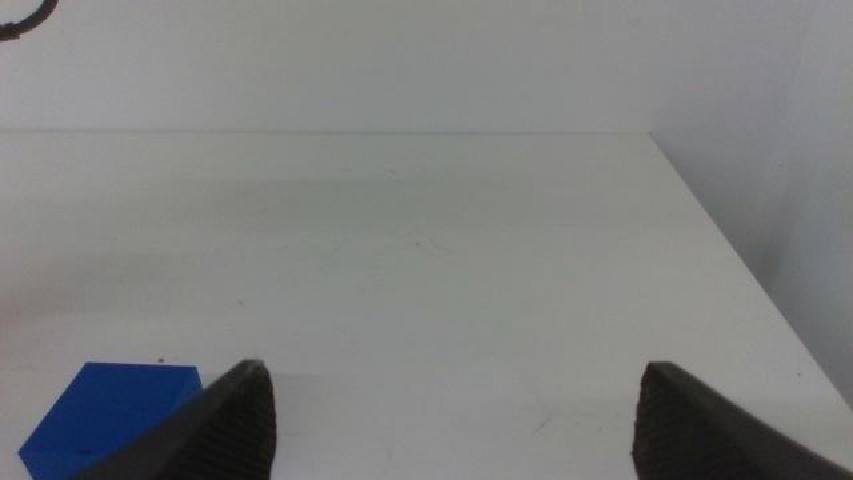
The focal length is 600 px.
Q: On which side, left or right, of the fingers is the blue cube?
A: right
B: left
A: B
Q: Does the TCP fall short of the blue cube after 4 cm along its heading?
A: Yes
B: No
A: A
